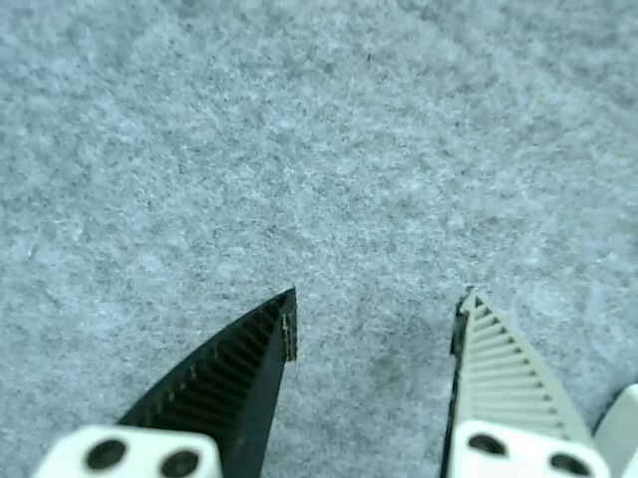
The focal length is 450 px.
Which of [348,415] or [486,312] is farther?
[348,415]

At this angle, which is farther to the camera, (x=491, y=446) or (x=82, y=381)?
(x=82, y=381)

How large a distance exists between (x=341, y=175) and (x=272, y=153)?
0.069ft

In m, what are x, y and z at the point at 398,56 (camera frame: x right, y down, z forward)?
(0.022, -0.051, 0.123)

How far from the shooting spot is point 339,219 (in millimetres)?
135

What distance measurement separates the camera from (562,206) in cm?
13.6

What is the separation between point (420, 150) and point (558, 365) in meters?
0.09

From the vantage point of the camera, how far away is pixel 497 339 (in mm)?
103

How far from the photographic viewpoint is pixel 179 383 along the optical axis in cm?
9.1

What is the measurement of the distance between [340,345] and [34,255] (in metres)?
0.10

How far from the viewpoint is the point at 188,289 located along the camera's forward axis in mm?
141

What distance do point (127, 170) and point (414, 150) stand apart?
0.272 feet

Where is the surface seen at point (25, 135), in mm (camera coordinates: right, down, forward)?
(-83, -30, 127)

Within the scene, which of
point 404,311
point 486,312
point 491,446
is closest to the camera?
point 491,446

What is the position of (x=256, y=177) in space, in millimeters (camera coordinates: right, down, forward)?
(-18, -19, 131)

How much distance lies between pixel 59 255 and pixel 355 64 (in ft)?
0.34

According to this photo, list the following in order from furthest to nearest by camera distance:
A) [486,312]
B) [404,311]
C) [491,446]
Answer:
1. [404,311]
2. [486,312]
3. [491,446]

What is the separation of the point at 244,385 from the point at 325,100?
7.8 centimetres

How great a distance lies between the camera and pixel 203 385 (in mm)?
93

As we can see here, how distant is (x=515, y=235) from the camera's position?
138 mm

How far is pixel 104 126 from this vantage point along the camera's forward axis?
12.6cm

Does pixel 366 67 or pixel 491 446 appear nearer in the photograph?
pixel 491 446

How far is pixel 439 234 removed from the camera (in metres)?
0.14
